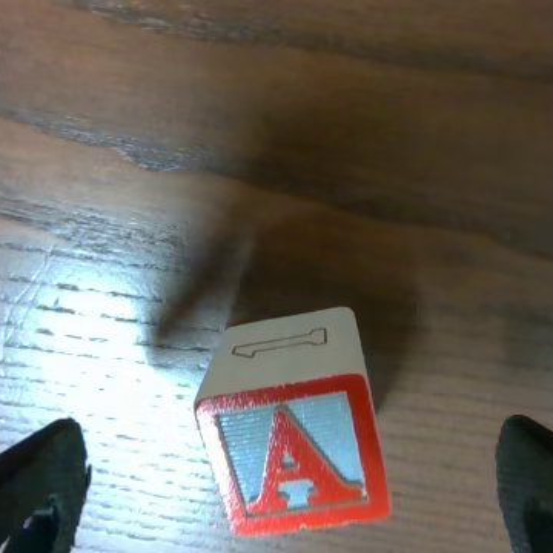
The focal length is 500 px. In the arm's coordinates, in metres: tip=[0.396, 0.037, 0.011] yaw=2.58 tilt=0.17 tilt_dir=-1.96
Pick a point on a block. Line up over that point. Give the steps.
Block: at (283, 397)
Going straight down, the gripper lands at: (283, 457)
Offset right in the image: about 0.000 m
Offset up in the image: about 0.017 m
Image right, in the arm's axes = (cos(yaw), sin(yaw)) = (cos(2.58), sin(2.58)) = (-0.846, 0.533)
Image up, in the arm's axes = (-sin(yaw), cos(yaw)) = (-0.533, -0.846)
Move = offset right * image right + offset up * image up = 0.000 * (-0.846, 0.533) + 0.017 * (-0.533, -0.846) = (-0.009, -0.014) m
Goal = tip + move = (0.396, 0.037) + (-0.009, -0.014) = (0.387, 0.023) m
Distance to move = sqrt((-0.009)^2 + (-0.014)^2) = 0.017 m
Lined up to begin with (within 0.02 m)? 0.017 < 0.02, so yes
